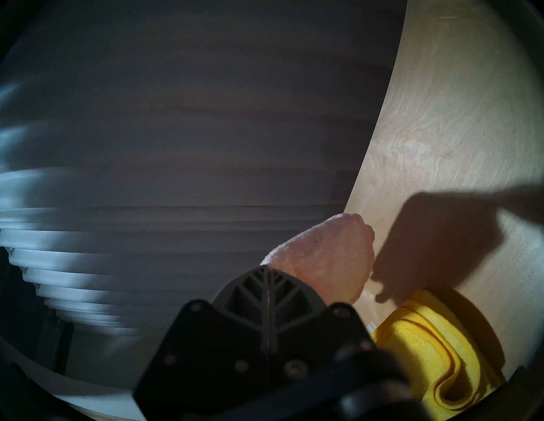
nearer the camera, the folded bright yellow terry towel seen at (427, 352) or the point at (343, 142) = folded bright yellow terry towel seen at (427, 352)
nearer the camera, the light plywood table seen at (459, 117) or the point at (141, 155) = light plywood table seen at (459, 117)
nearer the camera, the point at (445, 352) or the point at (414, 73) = point at (445, 352)
